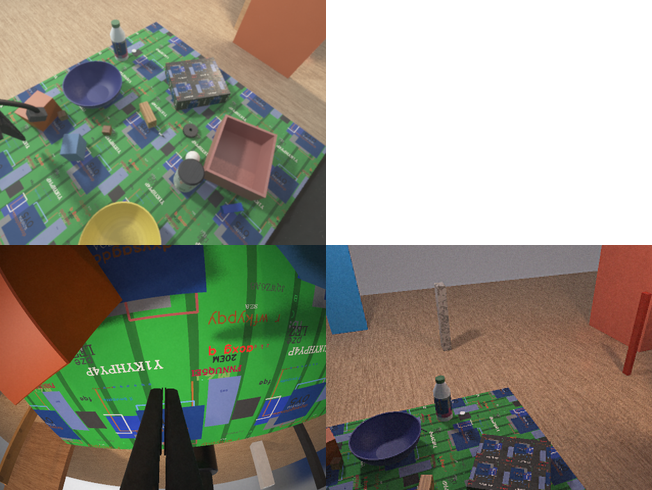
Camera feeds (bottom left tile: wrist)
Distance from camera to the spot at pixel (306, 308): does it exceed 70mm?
Yes

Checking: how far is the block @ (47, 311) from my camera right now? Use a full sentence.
The block @ (47, 311) has a depth from the camera of 41mm.

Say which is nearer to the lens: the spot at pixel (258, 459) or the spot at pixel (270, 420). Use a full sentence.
Looking at the spot at pixel (258, 459) and the spot at pixel (270, 420), the camera sits closer to the spot at pixel (270, 420).

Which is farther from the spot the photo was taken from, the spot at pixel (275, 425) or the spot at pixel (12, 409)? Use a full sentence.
Given the spot at pixel (275, 425) and the spot at pixel (12, 409), the farther one from the lens is the spot at pixel (12, 409).

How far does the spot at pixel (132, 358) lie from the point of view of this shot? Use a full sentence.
The spot at pixel (132, 358) sits 136mm from the camera.

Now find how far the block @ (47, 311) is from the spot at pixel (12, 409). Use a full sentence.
As the crow flies, the spot at pixel (12, 409) to the block @ (47, 311) is 2300mm.

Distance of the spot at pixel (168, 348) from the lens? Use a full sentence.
From where the picture was taken, the spot at pixel (168, 348) is about 129mm away.

